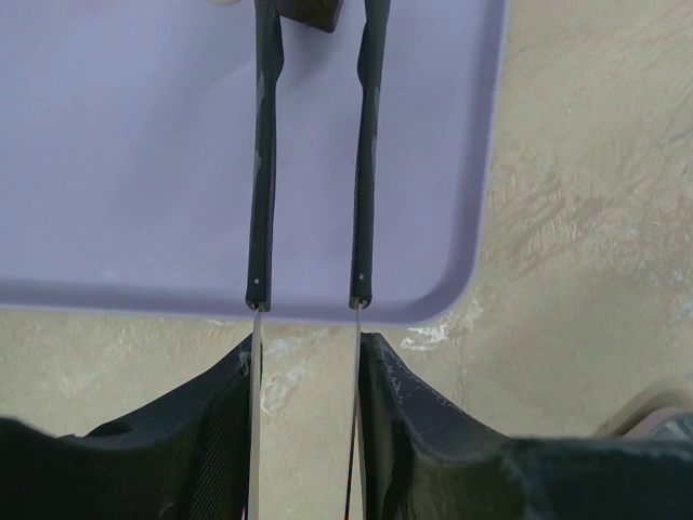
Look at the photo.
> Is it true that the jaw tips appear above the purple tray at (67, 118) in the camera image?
no
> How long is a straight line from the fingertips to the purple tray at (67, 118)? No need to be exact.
about 6 inches
